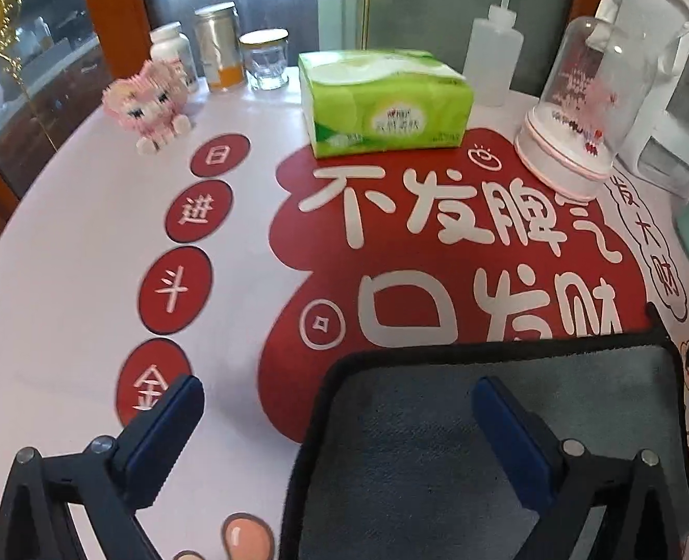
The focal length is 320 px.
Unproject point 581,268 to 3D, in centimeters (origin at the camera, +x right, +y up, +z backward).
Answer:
(18.7, 1.0, -20.2)

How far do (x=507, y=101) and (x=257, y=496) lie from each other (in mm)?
477

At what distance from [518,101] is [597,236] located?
23.9 cm

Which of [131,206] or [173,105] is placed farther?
[173,105]

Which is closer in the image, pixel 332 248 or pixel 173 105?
pixel 332 248

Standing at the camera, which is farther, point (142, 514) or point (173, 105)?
point (173, 105)

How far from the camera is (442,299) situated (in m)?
0.186

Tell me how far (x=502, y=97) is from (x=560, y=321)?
288 millimetres

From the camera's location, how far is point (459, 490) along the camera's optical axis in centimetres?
12.1

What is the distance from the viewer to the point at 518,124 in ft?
0.998

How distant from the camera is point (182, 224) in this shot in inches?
8.35

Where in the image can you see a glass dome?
[581,99]

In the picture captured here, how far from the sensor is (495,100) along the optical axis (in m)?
0.315

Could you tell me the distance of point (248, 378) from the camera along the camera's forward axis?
0.159m

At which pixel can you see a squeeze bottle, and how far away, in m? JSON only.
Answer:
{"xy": [493, 58], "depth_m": 0.270}

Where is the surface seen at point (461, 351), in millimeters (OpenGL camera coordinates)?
(63, -38, -161)

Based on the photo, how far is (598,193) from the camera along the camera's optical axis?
25.4 centimetres

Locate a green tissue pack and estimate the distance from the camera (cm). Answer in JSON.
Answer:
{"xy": [384, 99], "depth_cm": 20.9}

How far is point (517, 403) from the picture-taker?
0.286 feet

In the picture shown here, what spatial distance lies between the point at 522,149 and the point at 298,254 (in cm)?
24.0

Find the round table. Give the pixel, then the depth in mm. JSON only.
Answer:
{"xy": [76, 256], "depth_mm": 197}

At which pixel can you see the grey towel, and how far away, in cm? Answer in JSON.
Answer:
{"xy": [441, 455], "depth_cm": 13.2}
